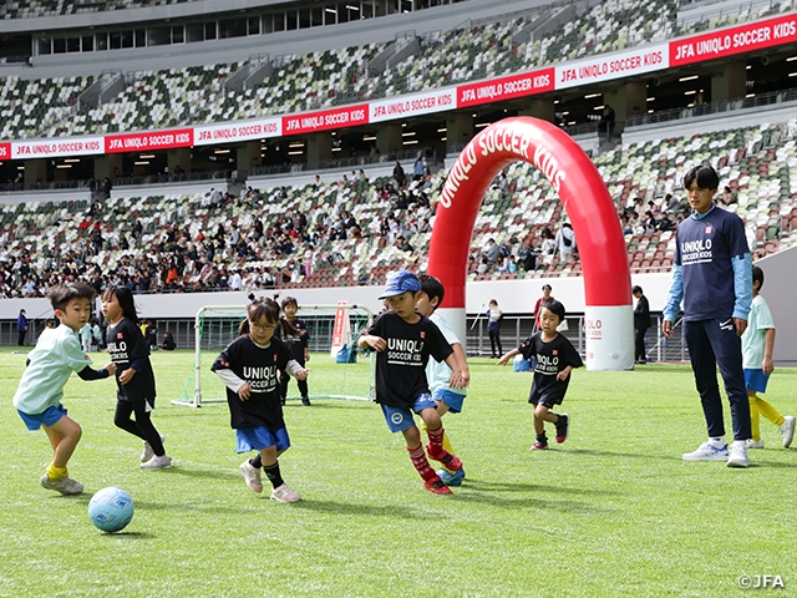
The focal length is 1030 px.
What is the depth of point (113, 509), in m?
5.402
